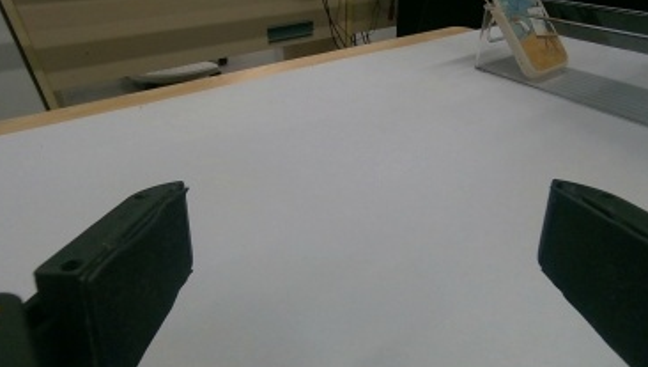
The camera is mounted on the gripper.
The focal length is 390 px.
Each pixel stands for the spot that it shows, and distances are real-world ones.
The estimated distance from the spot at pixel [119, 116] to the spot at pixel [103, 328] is 36.0 cm.
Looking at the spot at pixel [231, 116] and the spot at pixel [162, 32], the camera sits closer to the spot at pixel [231, 116].
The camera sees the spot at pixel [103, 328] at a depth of 6.2 cm.
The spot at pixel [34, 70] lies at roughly 117.2 cm from the camera.
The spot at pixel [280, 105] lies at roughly 38.8 cm from the camera.
